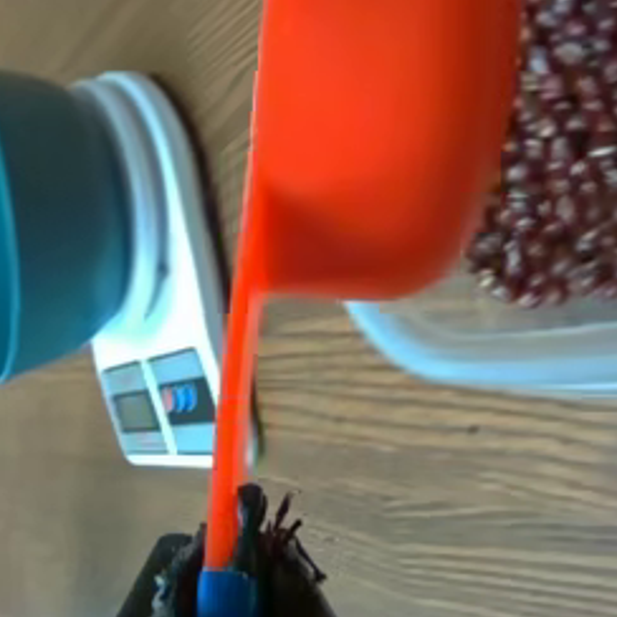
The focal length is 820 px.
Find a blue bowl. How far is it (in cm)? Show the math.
Location: (31, 193)
Endpoints: (7, 74), (59, 357)
Size in pixels = sqrt((59 - 7)^2 + (357 - 74)^2) = 288 px
True size: about 13.8 cm
Depth = focal length * true size / size in pixels = 820 * 13.8 / 288 = 39.3 cm
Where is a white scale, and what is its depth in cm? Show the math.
Location: (160, 342)
Endpoints: (142, 77), (169, 466)
Size in pixels = sqrt((169 - 142)^2 + (466 - 77)^2) = 390 px
True size: about 21.2 cm
Depth = focal length * true size / size in pixels = 820 * 21.2 / 390 = 44.6 cm
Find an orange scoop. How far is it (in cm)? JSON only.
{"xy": [390, 41], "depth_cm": 9.3}
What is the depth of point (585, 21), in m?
0.184
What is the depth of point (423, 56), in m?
0.093
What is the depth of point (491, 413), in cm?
27.1
